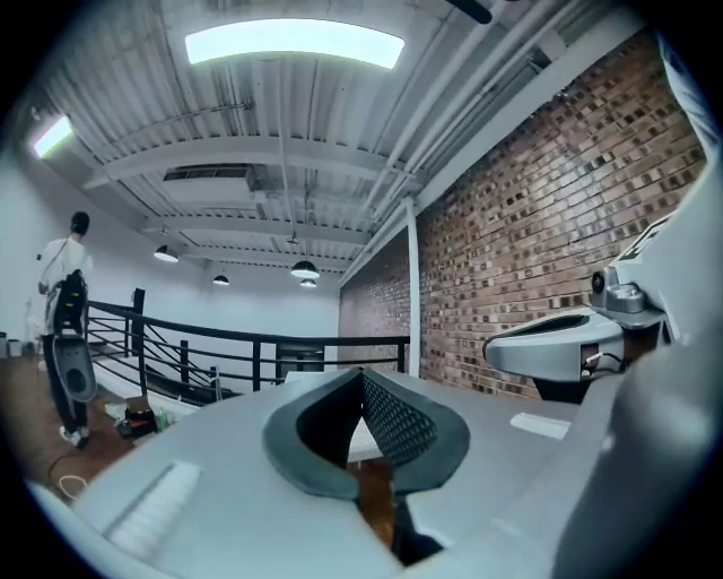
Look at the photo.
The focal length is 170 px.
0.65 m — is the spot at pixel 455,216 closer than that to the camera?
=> no
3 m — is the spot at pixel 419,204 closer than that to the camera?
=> yes
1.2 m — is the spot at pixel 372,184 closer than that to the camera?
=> no
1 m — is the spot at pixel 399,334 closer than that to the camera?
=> no
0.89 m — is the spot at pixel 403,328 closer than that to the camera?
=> no
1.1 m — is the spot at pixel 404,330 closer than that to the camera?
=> no
